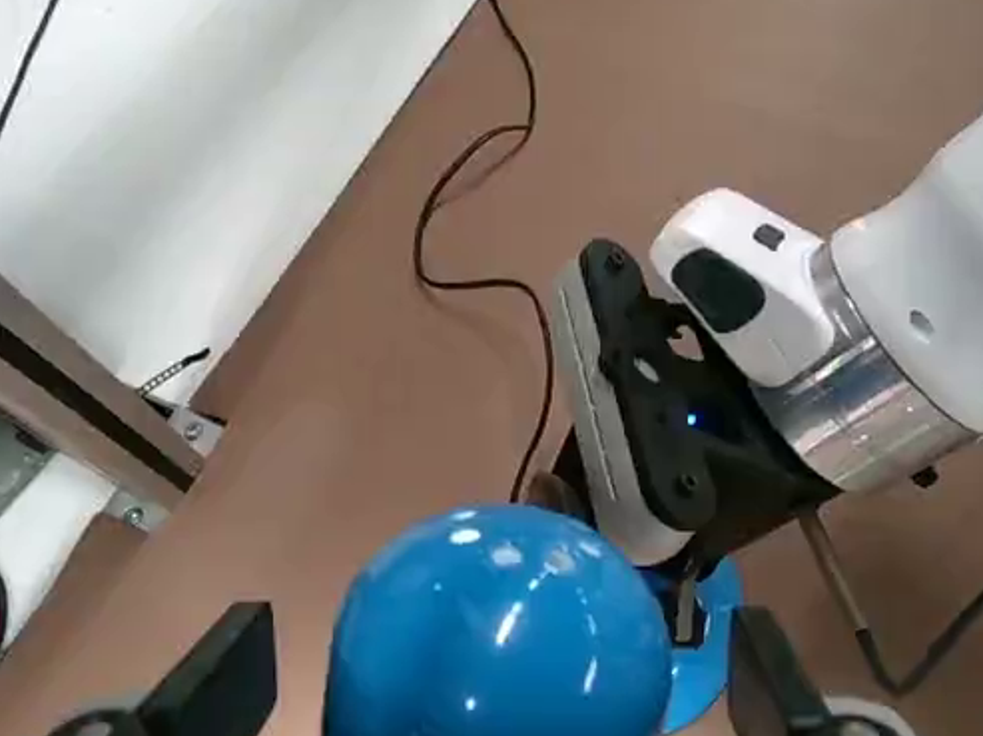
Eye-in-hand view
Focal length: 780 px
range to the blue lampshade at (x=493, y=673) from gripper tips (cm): 4
